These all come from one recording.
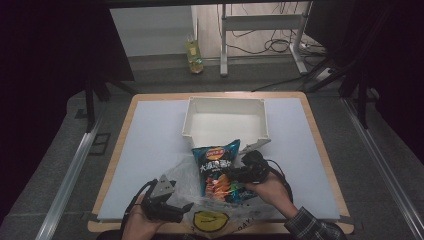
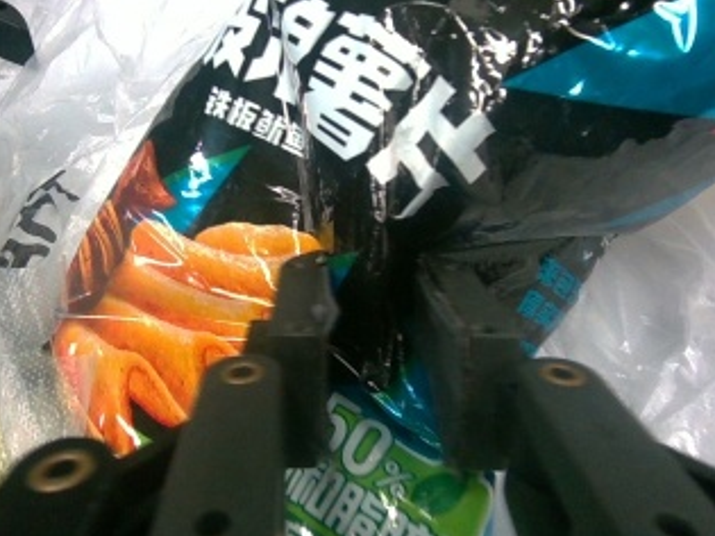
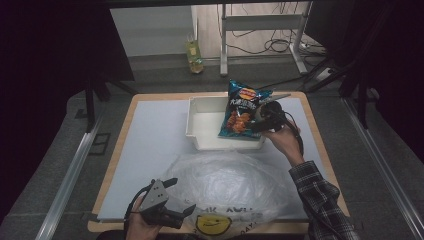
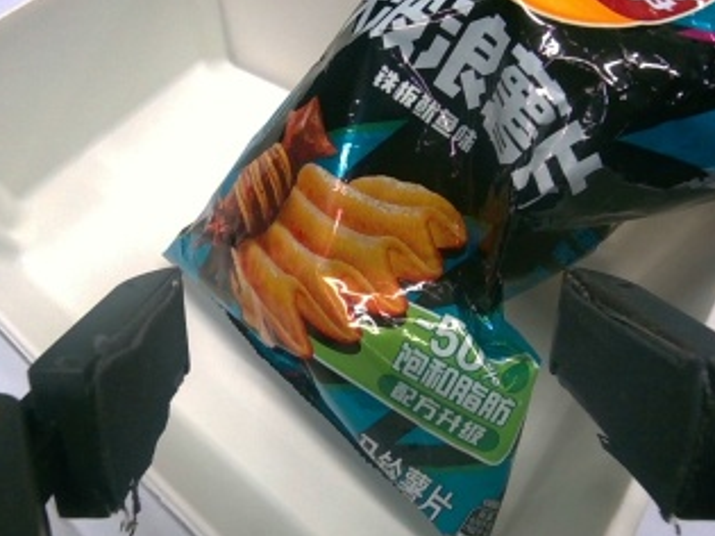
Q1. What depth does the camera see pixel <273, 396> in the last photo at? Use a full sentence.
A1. The camera is separated from pixel <273, 396> in the last photo by 0.203 m.

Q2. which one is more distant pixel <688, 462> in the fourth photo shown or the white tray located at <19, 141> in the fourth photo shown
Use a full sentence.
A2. Measured from the camera, the farther of pixel <688, 462> in the fourth photo shown and the white tray located at <19, 141> in the fourth photo shown is the white tray located at <19, 141> in the fourth photo shown.

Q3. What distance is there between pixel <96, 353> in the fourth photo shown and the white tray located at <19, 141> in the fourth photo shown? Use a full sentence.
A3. Pixel <96, 353> in the fourth photo shown and the white tray located at <19, 141> in the fourth photo shown sit about 0.235 m from each other.

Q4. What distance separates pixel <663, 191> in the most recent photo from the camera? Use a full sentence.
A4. Judging by eye, pixel <663, 191> in the most recent photo is 0.133 m from the camera.

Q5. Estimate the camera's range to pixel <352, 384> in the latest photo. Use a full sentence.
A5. The distance between the camera and pixel <352, 384> in the latest photo comes out to 0.154 m.

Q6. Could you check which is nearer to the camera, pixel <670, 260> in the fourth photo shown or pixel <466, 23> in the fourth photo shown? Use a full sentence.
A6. From the camera's viewpoint, the closer of pixel <670, 260> in the fourth photo shown and pixel <466, 23> in the fourth photo shown is pixel <466, 23> in the fourth photo shown.

